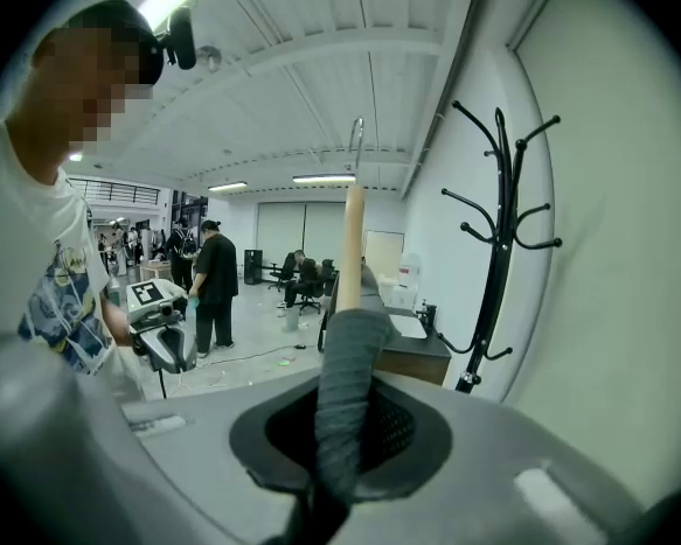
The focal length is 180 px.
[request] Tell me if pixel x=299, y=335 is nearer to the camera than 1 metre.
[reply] no
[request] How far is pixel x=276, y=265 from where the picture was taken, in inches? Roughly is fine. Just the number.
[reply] 192
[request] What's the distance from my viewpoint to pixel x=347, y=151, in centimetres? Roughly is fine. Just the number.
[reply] 270
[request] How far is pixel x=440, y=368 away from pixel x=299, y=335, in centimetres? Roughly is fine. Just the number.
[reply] 196
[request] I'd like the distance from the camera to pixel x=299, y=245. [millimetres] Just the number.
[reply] 4717
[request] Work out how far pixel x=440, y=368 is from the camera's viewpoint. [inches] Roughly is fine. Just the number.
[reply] 36
